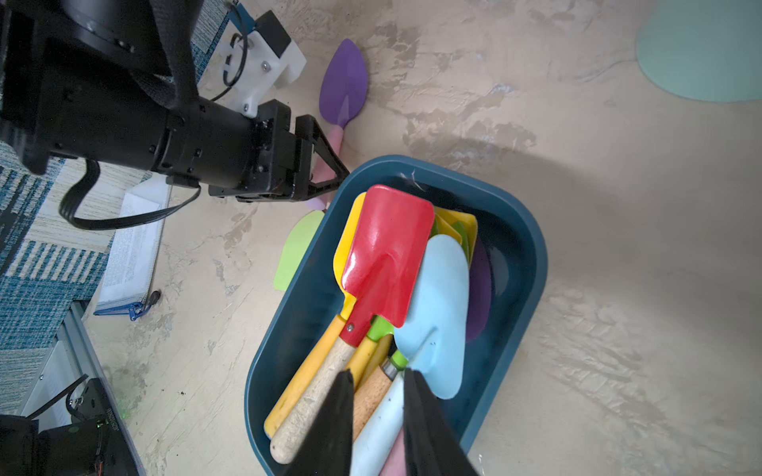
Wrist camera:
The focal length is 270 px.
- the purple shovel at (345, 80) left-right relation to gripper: left
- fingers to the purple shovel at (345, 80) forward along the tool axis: 13.1 inches
